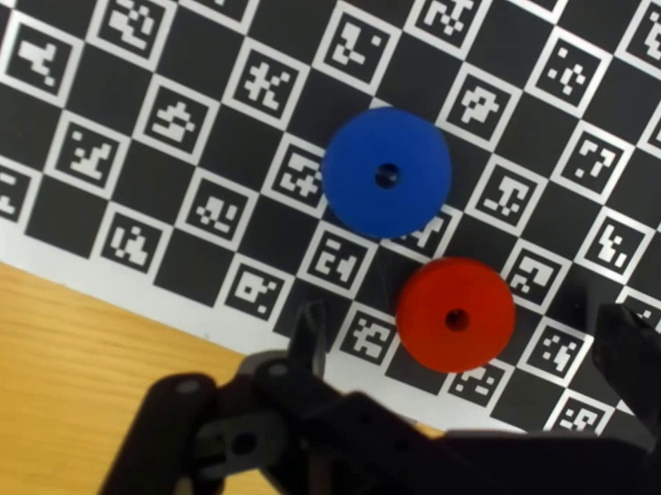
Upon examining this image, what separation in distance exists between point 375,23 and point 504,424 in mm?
138

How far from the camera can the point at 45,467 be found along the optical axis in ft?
0.69

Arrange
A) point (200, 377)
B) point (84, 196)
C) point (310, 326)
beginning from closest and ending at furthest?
point (200, 377) → point (310, 326) → point (84, 196)

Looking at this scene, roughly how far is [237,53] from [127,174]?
4.9 cm

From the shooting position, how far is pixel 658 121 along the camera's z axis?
0.487 ft

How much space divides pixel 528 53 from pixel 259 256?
101 mm

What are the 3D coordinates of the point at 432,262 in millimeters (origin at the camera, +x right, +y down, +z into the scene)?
(32, 5, 155)

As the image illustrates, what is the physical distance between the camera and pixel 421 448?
0.08 m

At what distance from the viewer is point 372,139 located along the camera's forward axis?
142 millimetres

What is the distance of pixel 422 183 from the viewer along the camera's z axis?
14.4 cm

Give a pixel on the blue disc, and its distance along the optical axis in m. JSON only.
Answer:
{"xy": [386, 148], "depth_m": 0.142}

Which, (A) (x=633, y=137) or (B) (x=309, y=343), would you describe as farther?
(A) (x=633, y=137)

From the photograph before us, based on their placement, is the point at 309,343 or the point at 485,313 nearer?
the point at 309,343

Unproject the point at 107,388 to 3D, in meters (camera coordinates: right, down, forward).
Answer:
(-0.084, 0.054, 0.199)

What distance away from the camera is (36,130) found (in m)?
0.15

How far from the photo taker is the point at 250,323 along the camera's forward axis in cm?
16.6

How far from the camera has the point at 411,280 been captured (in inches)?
6.11

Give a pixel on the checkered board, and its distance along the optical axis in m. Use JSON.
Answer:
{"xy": [219, 145], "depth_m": 0.154}

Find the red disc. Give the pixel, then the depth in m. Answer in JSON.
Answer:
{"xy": [449, 295], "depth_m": 0.151}

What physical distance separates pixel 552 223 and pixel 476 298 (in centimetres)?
3.5
